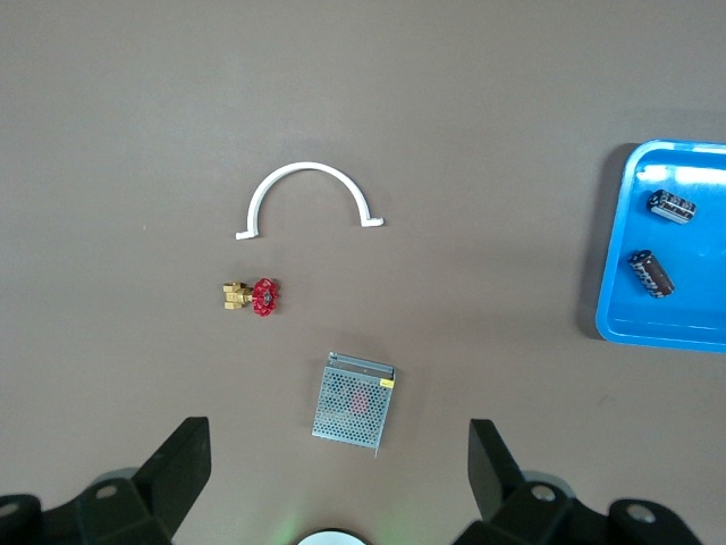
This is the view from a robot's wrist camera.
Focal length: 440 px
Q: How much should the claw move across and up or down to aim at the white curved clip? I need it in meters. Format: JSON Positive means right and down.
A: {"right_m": 0.010, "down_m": -0.098}
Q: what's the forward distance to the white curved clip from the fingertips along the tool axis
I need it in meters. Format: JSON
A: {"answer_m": 0.426}
